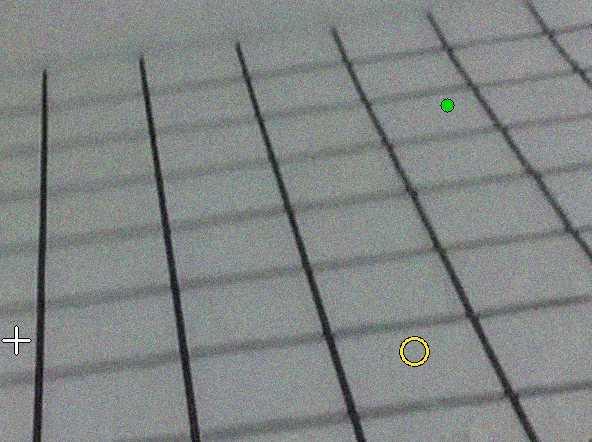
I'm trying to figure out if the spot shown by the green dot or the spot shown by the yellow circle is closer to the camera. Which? spot shown by the yellow circle
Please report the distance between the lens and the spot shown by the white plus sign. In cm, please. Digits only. 43.2
